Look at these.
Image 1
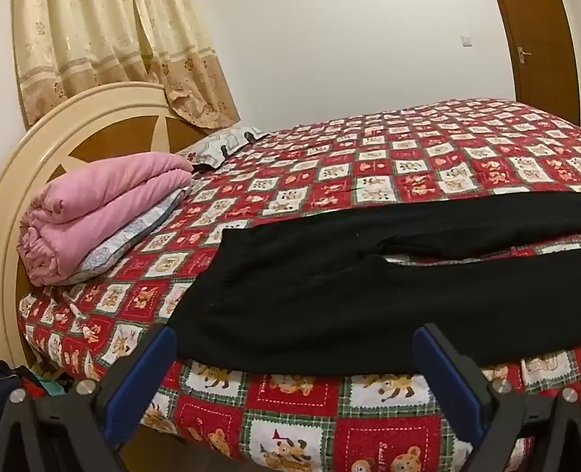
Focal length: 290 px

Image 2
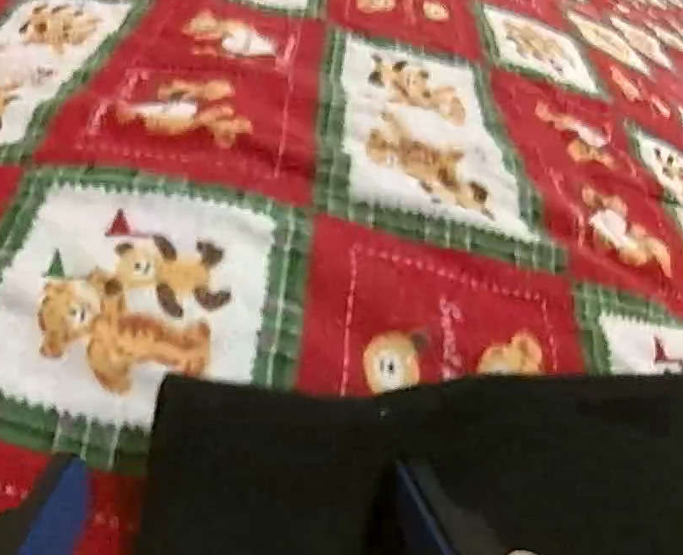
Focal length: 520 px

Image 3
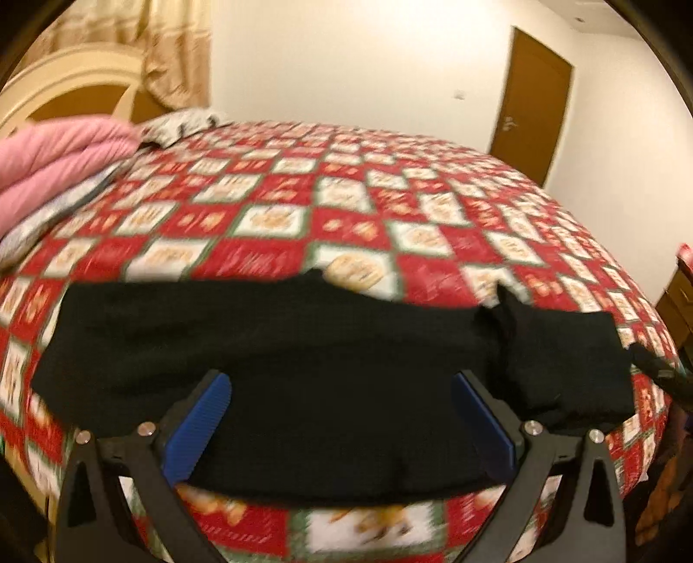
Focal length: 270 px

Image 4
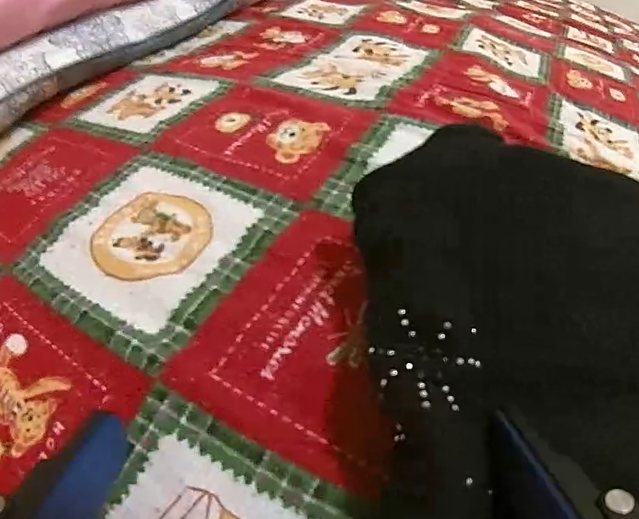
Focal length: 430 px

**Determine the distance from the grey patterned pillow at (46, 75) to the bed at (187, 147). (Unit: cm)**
That's roughly 15 centimeters.

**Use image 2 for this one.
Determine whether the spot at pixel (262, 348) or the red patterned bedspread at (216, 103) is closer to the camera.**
The closer one is the spot at pixel (262, 348).

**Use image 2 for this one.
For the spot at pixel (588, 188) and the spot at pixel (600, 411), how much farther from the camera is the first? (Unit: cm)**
That's about 9 centimeters.

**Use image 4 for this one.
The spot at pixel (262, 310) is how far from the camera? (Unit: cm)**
The spot at pixel (262, 310) sits about 14 centimeters away.

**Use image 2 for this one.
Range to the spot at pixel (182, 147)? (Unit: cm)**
Roughly 17 centimeters from the viewpoint.

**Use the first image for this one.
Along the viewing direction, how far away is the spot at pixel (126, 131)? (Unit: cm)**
It's about 106 centimeters away.

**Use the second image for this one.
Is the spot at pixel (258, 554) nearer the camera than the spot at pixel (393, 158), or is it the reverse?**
The spot at pixel (258, 554), it seems.

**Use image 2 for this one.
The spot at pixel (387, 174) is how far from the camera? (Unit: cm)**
It's roughly 19 centimeters from the lens.

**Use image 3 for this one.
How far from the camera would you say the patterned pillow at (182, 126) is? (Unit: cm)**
It's 74 centimeters away.

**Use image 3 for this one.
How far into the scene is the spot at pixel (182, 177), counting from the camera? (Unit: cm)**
Estimated at 43 centimeters.

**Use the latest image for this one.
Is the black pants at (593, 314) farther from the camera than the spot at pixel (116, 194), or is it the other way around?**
The spot at pixel (116, 194) is farther.

